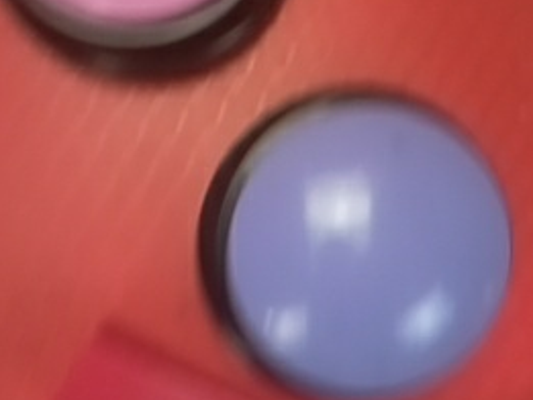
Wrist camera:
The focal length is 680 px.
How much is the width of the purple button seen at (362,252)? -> 7.4 centimetres
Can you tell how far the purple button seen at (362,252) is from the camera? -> 16.0 centimetres
